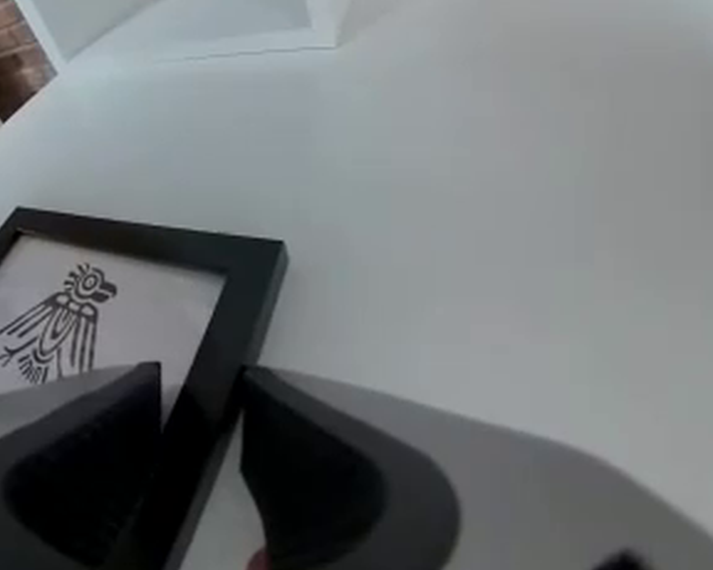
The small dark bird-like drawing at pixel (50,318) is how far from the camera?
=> The small dark bird-like drawing at pixel (50,318) sits 11.5 cm from the camera.
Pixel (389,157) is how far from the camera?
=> Pixel (389,157) sits 17.3 cm from the camera.
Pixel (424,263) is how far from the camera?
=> Pixel (424,263) sits 14.7 cm from the camera.
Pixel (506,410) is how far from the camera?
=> Pixel (506,410) sits 12.3 cm from the camera.
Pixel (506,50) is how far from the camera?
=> Pixel (506,50) sits 21.7 cm from the camera.
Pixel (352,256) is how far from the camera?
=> Pixel (352,256) sits 14.9 cm from the camera.
